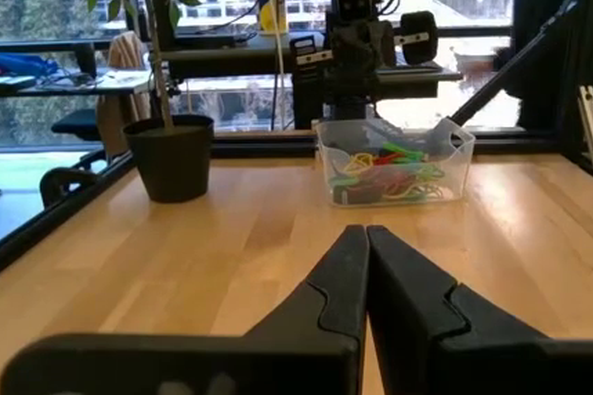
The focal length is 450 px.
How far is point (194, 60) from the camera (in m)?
1.18
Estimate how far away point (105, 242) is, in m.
0.51
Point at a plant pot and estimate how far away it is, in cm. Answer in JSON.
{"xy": [170, 153], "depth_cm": 57.3}
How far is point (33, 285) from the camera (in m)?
0.43
